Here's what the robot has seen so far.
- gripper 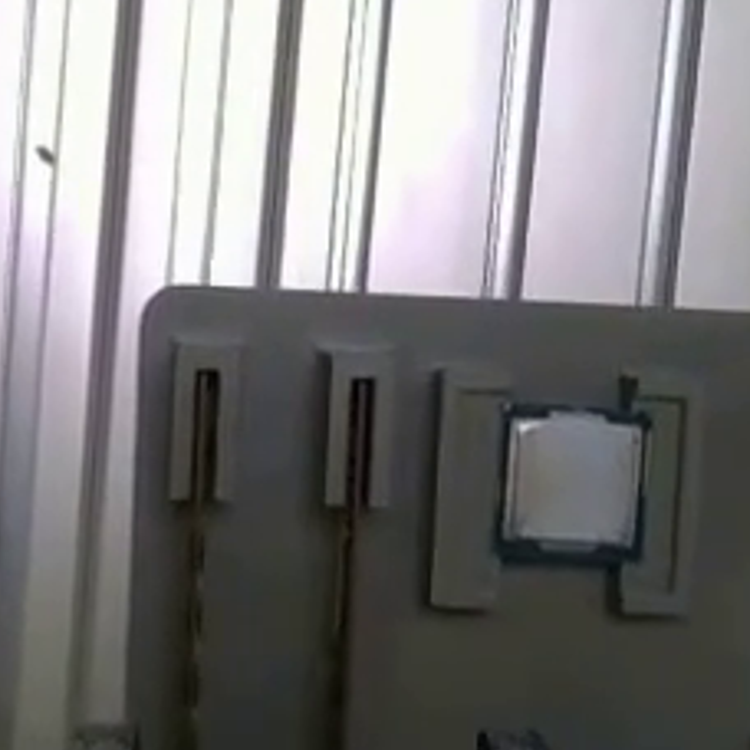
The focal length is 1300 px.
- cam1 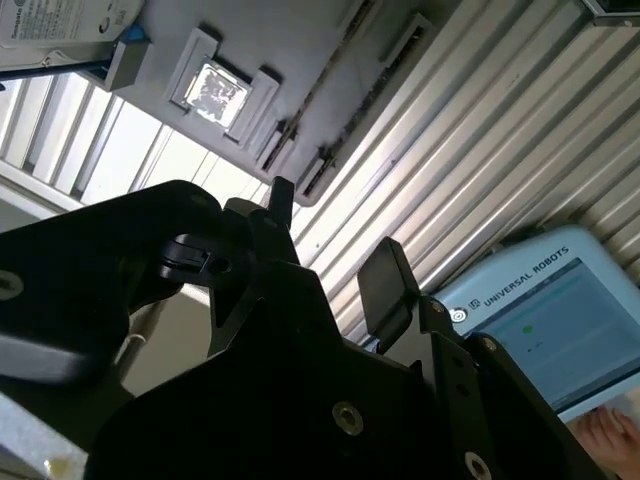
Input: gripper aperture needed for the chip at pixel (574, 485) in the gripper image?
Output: 3.3 cm
